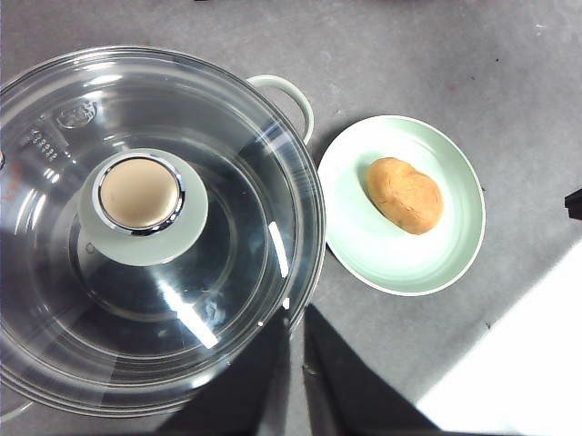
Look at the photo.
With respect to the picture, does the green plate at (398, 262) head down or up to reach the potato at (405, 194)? up
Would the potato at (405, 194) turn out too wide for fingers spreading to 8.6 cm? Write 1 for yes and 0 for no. 0
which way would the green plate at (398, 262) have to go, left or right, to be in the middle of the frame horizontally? left
